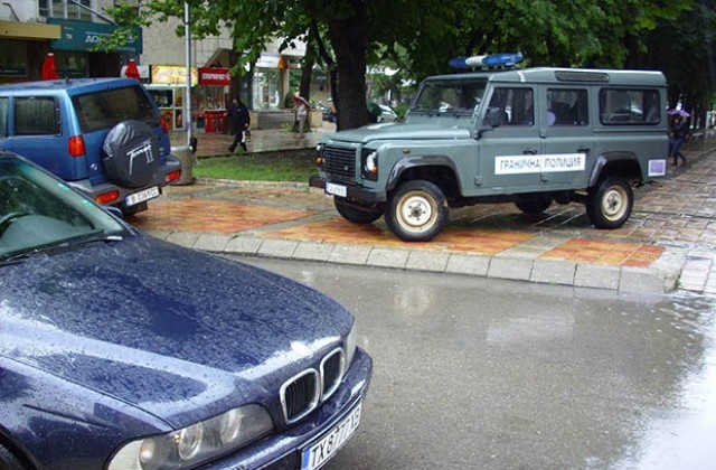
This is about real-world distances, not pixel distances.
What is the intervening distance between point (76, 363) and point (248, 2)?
480 inches

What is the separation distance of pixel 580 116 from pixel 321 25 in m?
10.1

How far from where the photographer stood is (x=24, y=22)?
22.8 meters

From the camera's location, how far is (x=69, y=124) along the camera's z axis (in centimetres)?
946

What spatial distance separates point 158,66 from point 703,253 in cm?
2619

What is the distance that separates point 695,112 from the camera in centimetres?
5259

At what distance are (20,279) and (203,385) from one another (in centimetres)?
112

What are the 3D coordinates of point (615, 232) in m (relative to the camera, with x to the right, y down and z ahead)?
(3.71, -0.04, 10.55)

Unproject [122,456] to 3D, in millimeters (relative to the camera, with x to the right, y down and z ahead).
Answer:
(-767, 720, 2391)

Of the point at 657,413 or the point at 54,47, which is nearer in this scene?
the point at 657,413

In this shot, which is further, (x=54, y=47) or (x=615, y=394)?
(x=54, y=47)

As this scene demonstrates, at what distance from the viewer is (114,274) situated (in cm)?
338

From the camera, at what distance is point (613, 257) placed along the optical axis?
872 centimetres

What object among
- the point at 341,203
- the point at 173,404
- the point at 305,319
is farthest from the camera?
the point at 341,203

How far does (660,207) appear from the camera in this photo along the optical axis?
1320cm

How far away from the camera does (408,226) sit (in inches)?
373

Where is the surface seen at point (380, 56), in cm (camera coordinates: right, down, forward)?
(67, -524, 2155)

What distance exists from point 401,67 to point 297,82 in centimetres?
4686

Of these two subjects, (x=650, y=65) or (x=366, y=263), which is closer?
(x=366, y=263)

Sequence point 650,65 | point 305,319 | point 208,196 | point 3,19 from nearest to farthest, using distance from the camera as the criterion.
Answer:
point 305,319 → point 208,196 → point 3,19 → point 650,65

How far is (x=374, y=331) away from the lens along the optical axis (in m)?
6.15

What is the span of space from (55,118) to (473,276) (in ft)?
18.9

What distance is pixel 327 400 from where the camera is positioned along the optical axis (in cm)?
310
